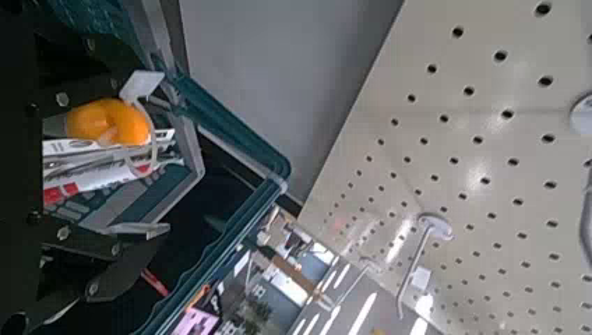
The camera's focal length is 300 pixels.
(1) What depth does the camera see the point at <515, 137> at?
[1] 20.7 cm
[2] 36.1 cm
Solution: 1
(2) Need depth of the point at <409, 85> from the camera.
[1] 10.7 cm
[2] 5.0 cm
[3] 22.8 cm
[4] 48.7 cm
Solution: 3
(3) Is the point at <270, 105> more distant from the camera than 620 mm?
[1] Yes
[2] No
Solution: 2
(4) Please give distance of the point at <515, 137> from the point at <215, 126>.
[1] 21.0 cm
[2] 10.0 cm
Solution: 1
